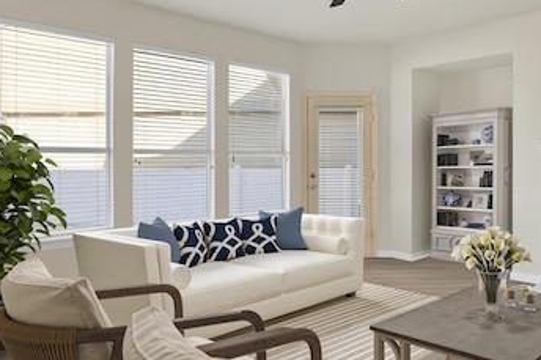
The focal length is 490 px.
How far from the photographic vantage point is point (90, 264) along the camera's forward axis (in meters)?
3.64

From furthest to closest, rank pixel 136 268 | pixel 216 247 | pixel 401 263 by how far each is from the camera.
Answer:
pixel 401 263 → pixel 216 247 → pixel 136 268

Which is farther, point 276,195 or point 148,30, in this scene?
point 276,195

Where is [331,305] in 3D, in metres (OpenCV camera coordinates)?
(0.54, 1.10, 4.24)

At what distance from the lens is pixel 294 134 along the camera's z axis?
246 inches

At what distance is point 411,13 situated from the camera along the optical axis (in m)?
4.93

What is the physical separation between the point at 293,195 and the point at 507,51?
3025mm

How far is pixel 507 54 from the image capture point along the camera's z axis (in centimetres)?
508

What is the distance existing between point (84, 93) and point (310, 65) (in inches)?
114

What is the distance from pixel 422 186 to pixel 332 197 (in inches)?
47.3

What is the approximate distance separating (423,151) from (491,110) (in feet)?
3.42

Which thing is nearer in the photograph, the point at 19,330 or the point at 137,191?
the point at 19,330

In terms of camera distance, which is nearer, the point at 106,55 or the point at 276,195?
the point at 106,55

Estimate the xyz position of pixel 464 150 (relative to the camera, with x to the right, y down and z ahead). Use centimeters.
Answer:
(256, -39, 613)

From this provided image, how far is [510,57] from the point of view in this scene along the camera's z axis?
5.24m

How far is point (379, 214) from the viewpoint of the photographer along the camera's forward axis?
6.37 metres

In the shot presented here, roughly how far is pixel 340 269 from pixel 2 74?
3270 millimetres

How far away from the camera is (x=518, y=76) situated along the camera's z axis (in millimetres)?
4910

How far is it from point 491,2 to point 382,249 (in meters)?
3.33

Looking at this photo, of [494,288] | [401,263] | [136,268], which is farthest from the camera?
[401,263]

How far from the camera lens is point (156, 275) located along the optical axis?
3.17 meters

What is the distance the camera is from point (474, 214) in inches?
236

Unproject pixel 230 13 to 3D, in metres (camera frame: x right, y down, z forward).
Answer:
(-0.40, -1.74, 5.09)
